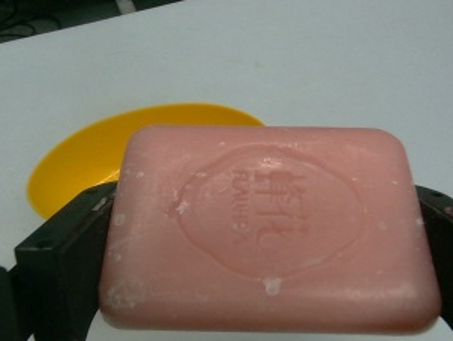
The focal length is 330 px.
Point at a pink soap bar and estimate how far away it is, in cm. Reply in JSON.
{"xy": [267, 236], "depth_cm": 7.3}
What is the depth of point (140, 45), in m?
0.30
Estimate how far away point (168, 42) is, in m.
0.31
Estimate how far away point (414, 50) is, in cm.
30.6
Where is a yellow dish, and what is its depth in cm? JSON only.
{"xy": [80, 165], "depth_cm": 18.3}
